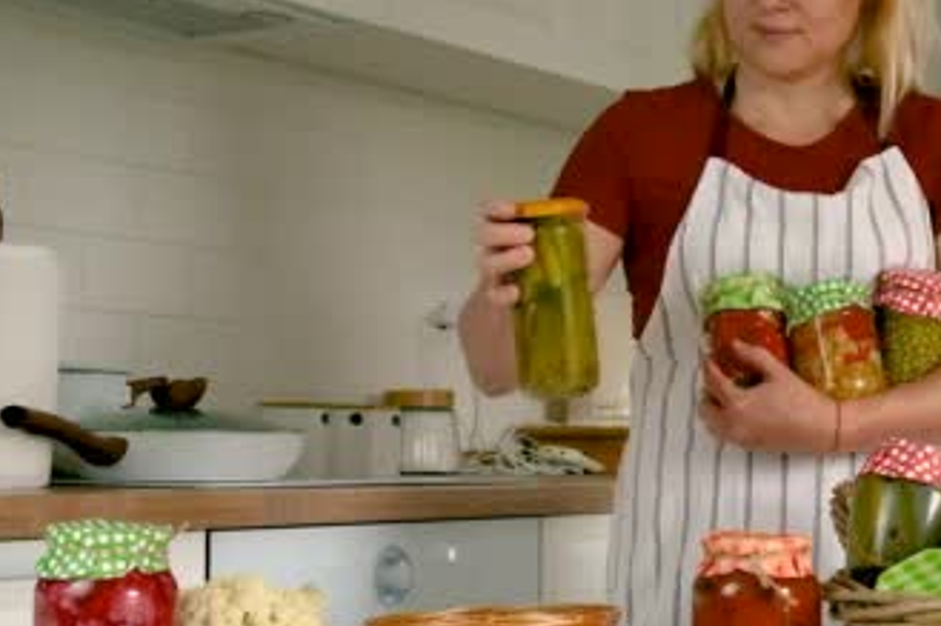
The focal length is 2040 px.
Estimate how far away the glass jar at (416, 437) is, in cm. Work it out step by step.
Edge pixels: (421, 388), (421, 475)
True size ≈ 12.8 cm
Apparent size = 475 − 388 = 87 px
Depth = focal length × true size ÷ apparent size = 2040 × 12.8 ÷ 87 = 300.1 cm
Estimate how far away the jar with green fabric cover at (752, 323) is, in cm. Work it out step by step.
Edge pixels: (746, 272), (745, 387)
True size ≈ 9.1 cm
Apparent size = √((746 − 745)² + (387 − 272)²) = 115 px
Depth = focal length × true size ÷ apparent size = 2040 × 9.1 ÷ 115 = 161.4 cm
